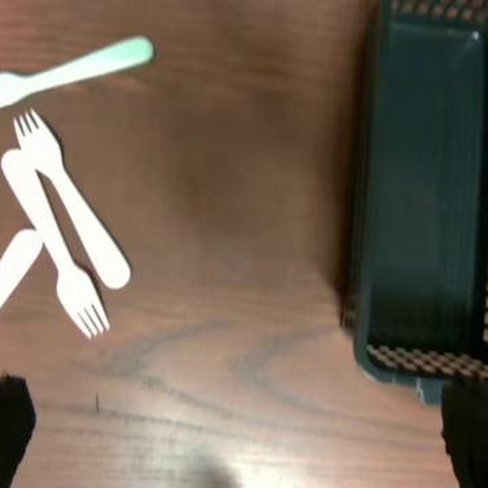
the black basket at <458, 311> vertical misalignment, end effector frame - 5 in down
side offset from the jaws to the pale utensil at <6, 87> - 7 in to the left
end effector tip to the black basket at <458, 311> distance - 12 in
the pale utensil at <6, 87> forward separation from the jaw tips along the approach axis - 12 in
